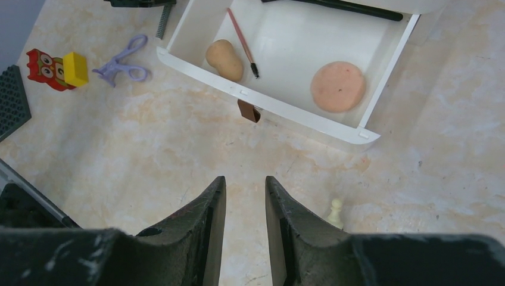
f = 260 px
left or right from the gripper to the thin brush at [230, 13]: left
left or right from the gripper to the drawer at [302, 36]: right
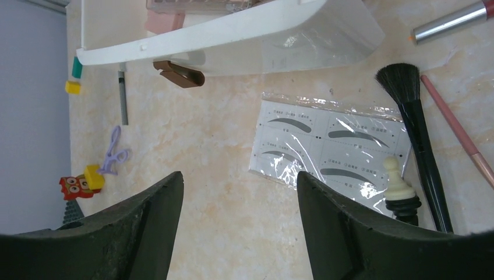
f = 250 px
left or right from the gripper to the black brush: right
